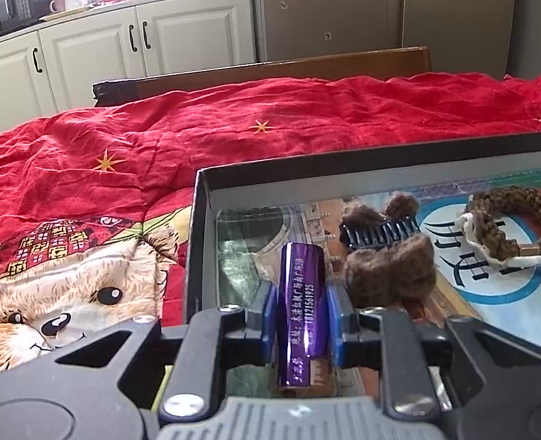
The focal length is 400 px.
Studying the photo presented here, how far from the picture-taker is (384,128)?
0.31 metres

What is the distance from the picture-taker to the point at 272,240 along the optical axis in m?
0.22

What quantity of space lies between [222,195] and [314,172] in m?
0.06

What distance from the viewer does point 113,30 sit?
135.6 centimetres

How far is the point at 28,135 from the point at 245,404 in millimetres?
415

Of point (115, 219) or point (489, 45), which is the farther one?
point (489, 45)

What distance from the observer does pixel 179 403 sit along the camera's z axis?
0.06 m

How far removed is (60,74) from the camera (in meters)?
1.43

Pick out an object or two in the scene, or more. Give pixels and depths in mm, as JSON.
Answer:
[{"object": "purple lighter", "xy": [302, 312], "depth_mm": 149}]

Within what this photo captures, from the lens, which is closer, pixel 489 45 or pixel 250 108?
pixel 250 108

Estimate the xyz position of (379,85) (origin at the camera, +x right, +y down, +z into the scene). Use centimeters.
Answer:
(11.1, -13.8, 37.7)

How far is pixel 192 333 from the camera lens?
0.09 m

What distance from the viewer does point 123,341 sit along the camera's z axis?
0.294ft

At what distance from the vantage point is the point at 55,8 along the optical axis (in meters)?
1.36

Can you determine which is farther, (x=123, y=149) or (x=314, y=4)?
(x=314, y=4)

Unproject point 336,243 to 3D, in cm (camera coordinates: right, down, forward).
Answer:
(3.5, 1.3, 21.0)

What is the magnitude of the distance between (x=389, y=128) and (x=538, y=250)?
18.0 centimetres

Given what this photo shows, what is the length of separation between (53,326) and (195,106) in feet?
0.86
